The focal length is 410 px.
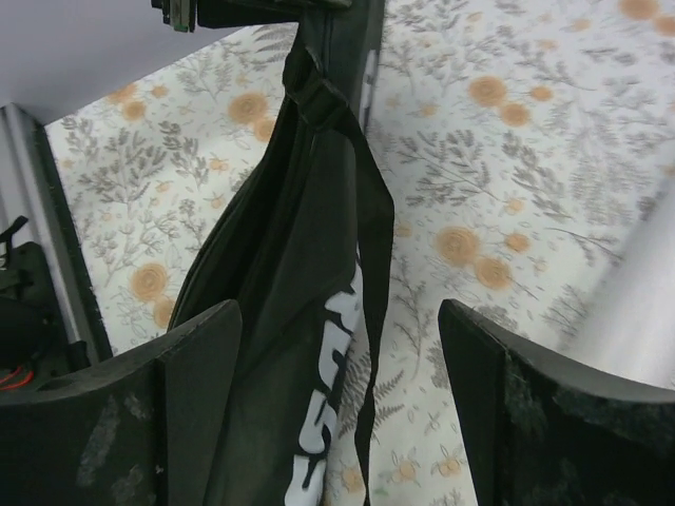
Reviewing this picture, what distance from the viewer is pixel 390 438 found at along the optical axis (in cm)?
33.9

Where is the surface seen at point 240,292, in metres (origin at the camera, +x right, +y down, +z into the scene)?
(-0.055, 0.019, 0.226)

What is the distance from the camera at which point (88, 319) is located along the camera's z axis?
16.03 inches

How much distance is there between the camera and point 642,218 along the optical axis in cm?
37.5

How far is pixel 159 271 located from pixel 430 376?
0.280 meters

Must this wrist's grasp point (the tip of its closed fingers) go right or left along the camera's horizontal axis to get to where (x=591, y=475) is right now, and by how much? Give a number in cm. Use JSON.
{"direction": "right", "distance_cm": 4.0}

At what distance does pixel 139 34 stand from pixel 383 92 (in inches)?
12.48

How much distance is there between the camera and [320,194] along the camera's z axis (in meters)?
0.223

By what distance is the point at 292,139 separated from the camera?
0.207 m

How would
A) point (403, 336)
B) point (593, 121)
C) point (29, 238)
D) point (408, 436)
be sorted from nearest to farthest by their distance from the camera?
point (408, 436), point (403, 336), point (593, 121), point (29, 238)

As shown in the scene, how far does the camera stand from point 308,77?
0.188m

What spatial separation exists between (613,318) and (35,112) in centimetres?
68.6

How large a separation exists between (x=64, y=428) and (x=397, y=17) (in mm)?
544

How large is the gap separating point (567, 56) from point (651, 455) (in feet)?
1.661

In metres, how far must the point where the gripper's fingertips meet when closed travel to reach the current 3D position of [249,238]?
0.088

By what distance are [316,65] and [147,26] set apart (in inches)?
17.31

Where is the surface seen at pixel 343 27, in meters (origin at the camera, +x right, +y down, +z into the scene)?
(0.001, -0.124, 0.222)

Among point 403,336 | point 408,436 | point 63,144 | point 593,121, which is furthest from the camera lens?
point 63,144

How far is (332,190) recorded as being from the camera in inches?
8.89

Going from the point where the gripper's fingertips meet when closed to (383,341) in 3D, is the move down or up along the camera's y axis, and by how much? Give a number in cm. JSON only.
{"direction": "down", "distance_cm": 5.4}

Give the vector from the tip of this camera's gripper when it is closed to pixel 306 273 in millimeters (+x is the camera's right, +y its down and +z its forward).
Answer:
(-19, -10, 94)

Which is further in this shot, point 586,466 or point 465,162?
point 465,162

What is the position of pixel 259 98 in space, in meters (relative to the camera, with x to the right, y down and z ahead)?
(-0.094, -0.182, 0.472)

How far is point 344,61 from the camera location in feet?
0.725

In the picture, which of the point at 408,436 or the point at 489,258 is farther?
the point at 489,258

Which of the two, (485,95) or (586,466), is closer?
(586,466)

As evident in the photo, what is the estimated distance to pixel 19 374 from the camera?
0.383 meters
